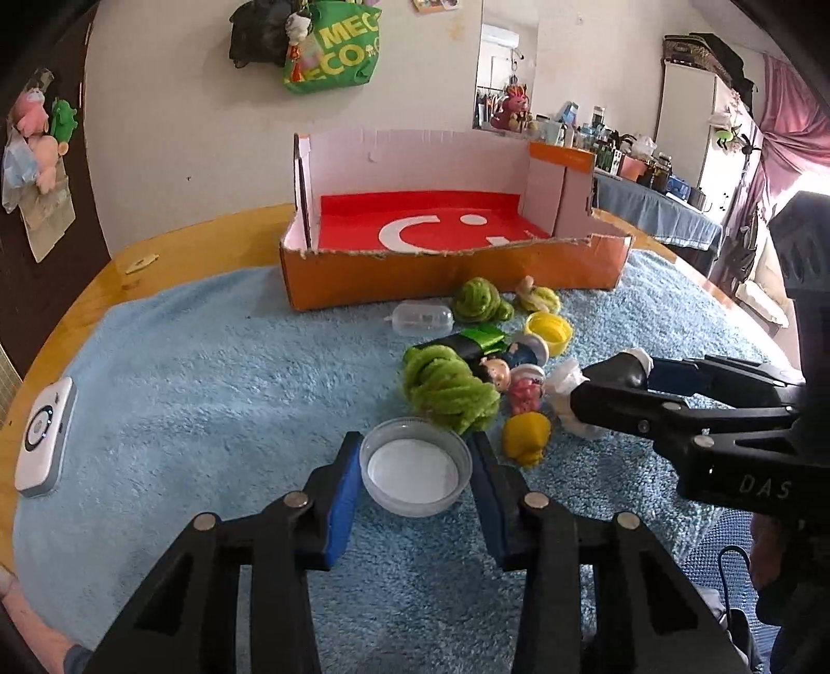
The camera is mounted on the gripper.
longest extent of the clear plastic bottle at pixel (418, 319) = 3cm.
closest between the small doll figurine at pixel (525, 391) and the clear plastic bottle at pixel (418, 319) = The small doll figurine.
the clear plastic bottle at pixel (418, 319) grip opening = 2cm.
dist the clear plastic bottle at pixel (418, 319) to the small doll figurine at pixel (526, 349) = 6cm.
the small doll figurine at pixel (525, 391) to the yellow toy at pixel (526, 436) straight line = 3cm.
